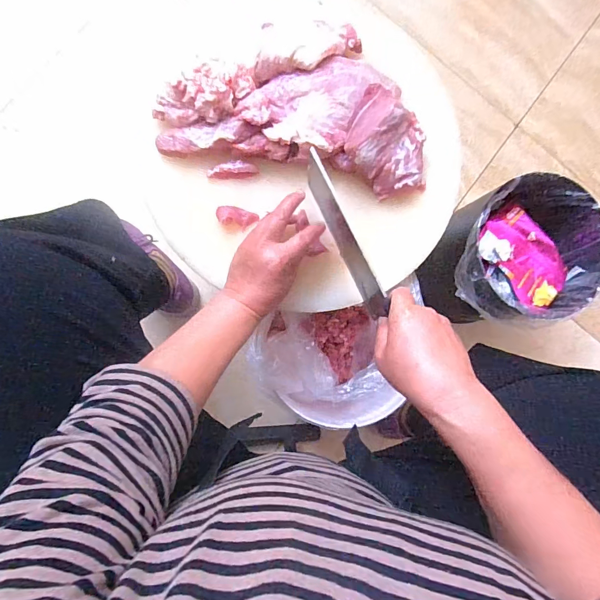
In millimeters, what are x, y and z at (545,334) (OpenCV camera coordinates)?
(516, 73, 826)

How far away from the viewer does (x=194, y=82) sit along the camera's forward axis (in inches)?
17.31

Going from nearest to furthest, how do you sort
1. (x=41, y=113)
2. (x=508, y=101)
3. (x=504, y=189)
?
(x=504, y=189), (x=41, y=113), (x=508, y=101)

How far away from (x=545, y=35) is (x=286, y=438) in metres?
1.047

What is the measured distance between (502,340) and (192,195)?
68.7cm

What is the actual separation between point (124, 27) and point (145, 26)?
0.040 metres

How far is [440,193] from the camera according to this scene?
0.512 meters

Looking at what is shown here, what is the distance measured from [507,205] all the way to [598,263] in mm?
161

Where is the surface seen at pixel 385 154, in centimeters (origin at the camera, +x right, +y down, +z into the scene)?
(10.1, -17.3, 46.6)

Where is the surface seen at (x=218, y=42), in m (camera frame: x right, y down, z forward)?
(-0.164, -0.521, 0.795)

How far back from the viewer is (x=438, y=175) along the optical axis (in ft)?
1.703

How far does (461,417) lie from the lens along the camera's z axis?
1.011 ft

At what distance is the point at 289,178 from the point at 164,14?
571mm

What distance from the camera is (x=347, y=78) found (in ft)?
1.547

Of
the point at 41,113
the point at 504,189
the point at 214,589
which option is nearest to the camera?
the point at 214,589

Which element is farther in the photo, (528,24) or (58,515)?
(528,24)

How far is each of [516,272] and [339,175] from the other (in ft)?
1.099

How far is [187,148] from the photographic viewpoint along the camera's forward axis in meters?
0.466

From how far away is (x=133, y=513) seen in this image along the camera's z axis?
242 mm

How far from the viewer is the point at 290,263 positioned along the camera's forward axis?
0.423 meters

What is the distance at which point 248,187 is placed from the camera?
48.6 cm

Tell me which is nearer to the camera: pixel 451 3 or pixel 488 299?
pixel 488 299
